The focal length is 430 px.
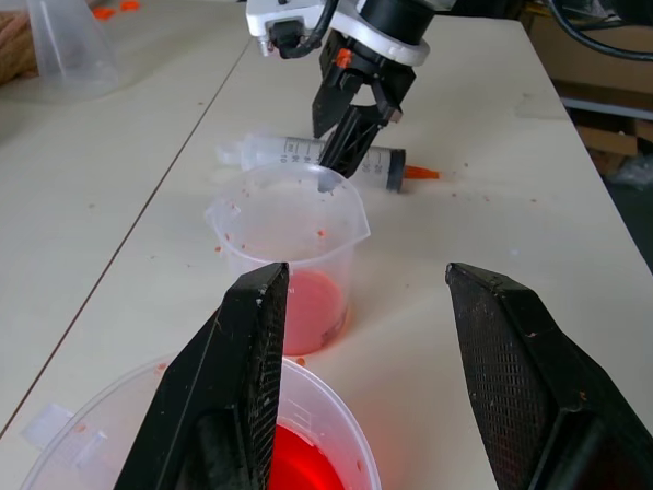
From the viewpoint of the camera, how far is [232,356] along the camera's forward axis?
0.212 feet

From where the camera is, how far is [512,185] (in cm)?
37.4

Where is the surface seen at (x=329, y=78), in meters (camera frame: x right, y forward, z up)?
(0.002, 0.269, 0.105)

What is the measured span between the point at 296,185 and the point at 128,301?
0.136 metres

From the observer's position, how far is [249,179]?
23.7 cm

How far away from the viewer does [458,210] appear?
348mm

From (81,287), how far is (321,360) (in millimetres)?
167

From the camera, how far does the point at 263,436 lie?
0.233 ft

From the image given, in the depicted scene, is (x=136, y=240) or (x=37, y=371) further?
(x=136, y=240)

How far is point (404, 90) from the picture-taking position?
0.903 feet

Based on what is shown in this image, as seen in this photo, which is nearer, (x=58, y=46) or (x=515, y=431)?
(x=515, y=431)

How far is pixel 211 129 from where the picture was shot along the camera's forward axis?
42.0 centimetres

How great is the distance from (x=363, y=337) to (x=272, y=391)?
0.189 meters

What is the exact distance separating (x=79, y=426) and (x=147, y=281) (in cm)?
16.5

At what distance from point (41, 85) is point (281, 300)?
52.0 centimetres

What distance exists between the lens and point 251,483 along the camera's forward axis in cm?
6.7

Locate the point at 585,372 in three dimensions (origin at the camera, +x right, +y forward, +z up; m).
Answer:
(0.037, 0.062, -0.018)

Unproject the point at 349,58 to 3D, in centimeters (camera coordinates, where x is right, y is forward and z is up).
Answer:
(1.4, 25.8, 11.2)

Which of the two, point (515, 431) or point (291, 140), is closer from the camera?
point (515, 431)

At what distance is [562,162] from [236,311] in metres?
0.416

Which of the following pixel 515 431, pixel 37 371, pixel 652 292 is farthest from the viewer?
pixel 652 292

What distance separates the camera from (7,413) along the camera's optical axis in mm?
225

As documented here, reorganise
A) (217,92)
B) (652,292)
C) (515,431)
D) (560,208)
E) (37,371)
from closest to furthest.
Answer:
(515,431) < (37,371) < (652,292) < (560,208) < (217,92)
